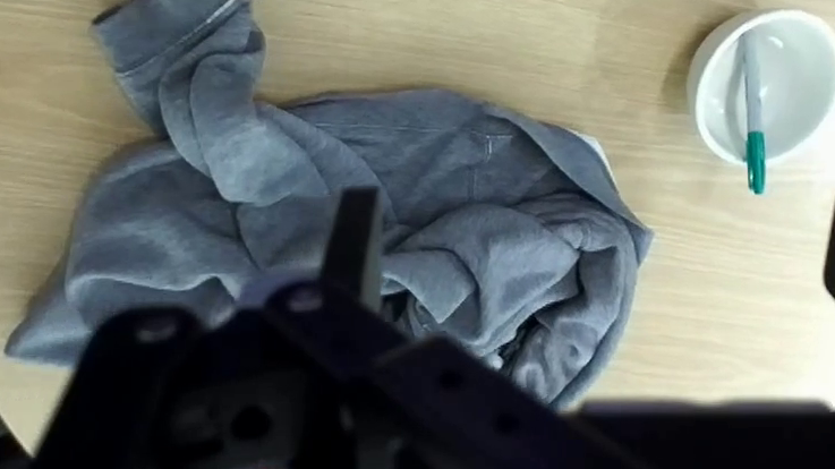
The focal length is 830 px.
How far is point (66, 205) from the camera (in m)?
0.625
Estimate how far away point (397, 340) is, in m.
0.106
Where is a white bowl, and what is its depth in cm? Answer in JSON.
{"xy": [799, 47], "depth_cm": 67.8}
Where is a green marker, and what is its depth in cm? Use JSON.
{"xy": [743, 44], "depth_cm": 68.3}
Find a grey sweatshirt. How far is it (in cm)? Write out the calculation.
Pixel: (517, 239)
Edge pixels: (115, 156), (631, 296)
Apparent size = sqrt((631 - 115)^2 + (296 - 156)^2) = 535 px
Real size: about 41.0 cm
Depth = focal length * real size / apparent size = 830 * 41.0 / 535 = 63.6 cm
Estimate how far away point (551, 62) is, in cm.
67.1
